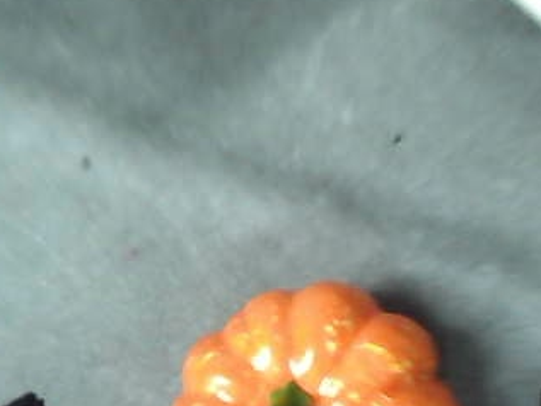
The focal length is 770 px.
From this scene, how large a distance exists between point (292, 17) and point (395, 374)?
162mm

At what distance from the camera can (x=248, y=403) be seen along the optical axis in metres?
0.21

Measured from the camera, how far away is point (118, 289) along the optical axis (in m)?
0.29

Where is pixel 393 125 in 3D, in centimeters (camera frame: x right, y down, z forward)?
(4.5, -2.9, 28.2)

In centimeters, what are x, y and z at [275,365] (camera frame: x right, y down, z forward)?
(0.1, 4.5, 21.1)

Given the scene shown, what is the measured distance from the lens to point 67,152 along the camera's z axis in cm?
31.1

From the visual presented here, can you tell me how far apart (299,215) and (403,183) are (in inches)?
1.54

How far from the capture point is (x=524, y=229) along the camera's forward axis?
0.846ft

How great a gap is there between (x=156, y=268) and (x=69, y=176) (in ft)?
0.18

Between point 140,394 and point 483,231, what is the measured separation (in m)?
0.13

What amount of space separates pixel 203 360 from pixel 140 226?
0.09 meters

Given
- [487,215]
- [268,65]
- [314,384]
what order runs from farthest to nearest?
1. [268,65]
2. [487,215]
3. [314,384]

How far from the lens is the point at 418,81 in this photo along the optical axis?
0.29 metres

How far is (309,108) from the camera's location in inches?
11.53

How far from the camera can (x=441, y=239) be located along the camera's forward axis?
0.863 ft

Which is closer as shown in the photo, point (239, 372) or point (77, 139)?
point (239, 372)

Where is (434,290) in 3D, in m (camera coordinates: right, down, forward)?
(0.055, 0.030, 0.258)

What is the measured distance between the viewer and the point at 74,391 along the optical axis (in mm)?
276

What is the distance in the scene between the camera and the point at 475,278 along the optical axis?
0.840 feet

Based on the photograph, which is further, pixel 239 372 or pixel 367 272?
pixel 367 272

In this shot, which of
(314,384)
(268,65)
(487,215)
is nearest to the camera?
(314,384)

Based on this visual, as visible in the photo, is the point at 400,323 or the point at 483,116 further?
the point at 483,116

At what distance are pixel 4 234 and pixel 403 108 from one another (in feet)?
0.53
